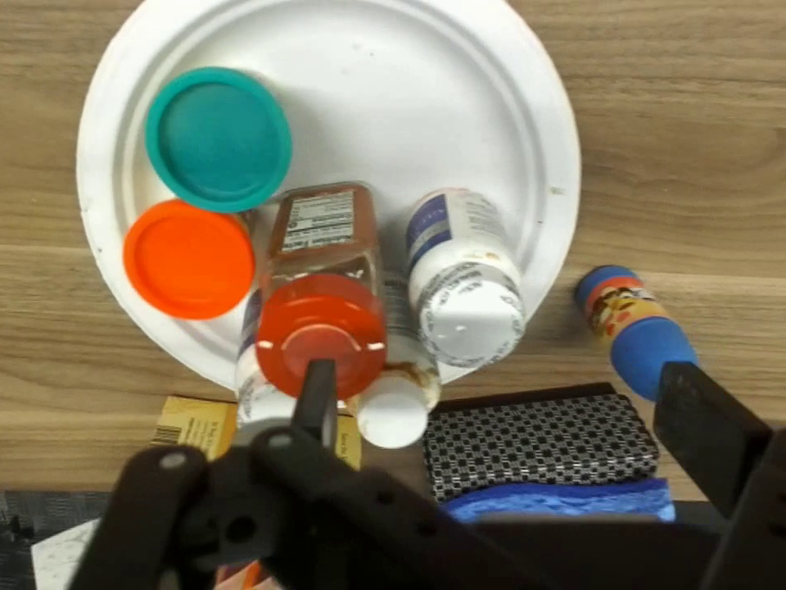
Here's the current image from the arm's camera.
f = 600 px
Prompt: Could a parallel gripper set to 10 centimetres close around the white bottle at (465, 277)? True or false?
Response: true

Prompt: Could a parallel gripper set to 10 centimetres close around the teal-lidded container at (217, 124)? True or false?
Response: true

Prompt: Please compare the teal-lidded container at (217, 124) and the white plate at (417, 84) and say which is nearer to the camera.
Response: the teal-lidded container

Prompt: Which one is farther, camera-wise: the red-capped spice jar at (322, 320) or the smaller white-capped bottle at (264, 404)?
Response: the smaller white-capped bottle

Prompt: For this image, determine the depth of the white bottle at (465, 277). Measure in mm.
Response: about 216 millimetres

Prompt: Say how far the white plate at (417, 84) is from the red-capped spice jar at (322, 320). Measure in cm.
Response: about 12.2 centimetres

